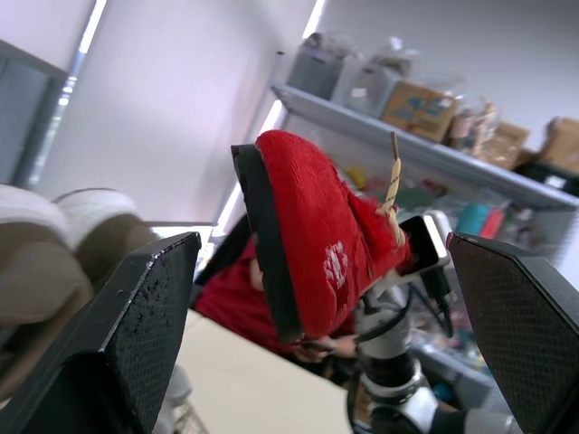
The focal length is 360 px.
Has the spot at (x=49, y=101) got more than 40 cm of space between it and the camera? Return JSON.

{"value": true}

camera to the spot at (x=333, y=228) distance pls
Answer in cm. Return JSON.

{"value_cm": 12.2}

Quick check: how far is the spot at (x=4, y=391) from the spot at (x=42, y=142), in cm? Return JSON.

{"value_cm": 86.6}

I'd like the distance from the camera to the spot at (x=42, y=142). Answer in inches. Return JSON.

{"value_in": 34.4}

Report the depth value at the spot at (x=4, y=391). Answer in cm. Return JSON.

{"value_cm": 19.7}

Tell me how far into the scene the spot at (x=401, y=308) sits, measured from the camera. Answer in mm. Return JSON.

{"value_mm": 356}

